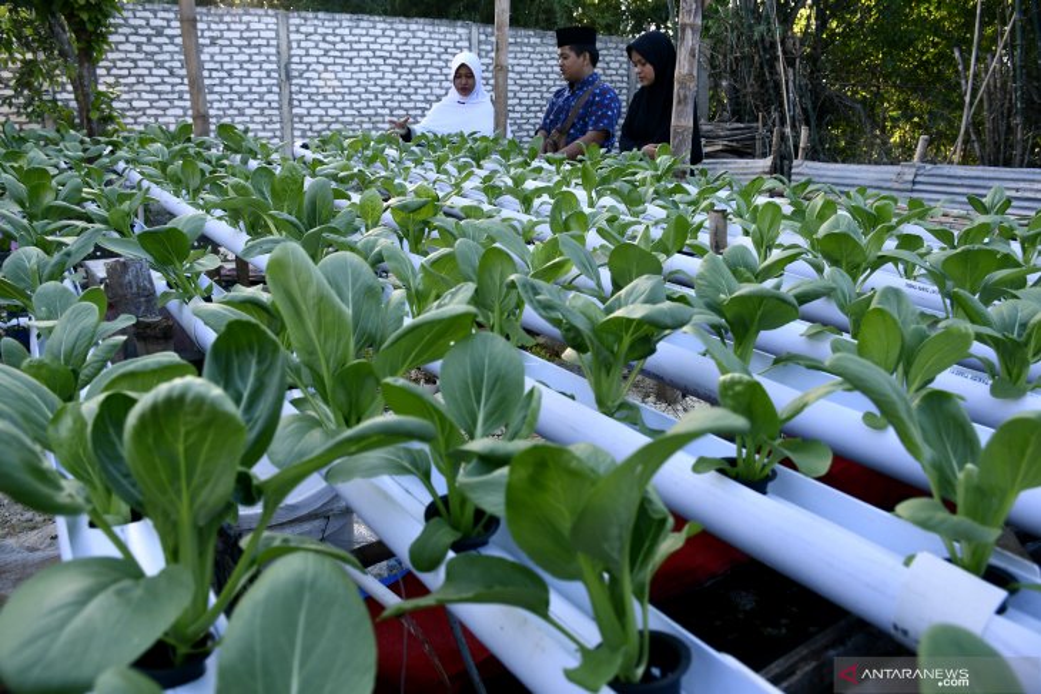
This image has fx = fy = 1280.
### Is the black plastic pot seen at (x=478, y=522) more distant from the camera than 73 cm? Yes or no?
Yes

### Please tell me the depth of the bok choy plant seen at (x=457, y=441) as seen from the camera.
111.5 cm

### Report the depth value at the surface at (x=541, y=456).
88.2 cm

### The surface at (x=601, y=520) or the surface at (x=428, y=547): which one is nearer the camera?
The surface at (x=601, y=520)

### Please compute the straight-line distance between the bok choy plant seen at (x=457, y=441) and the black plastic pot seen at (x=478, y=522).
8.0 cm

